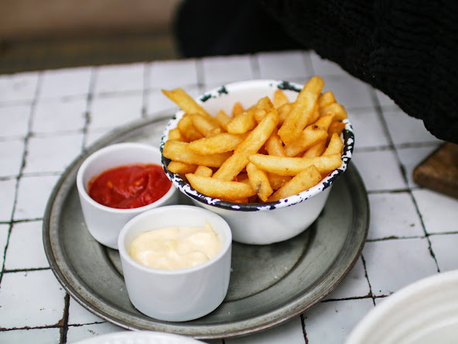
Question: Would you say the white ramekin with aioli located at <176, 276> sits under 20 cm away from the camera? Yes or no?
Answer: no

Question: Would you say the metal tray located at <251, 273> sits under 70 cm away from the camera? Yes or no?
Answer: yes

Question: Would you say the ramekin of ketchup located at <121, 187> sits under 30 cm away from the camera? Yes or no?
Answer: no

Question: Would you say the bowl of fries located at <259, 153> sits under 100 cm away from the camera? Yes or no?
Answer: yes

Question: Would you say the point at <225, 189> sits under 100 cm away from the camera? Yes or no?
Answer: yes

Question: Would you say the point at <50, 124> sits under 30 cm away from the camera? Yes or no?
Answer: no

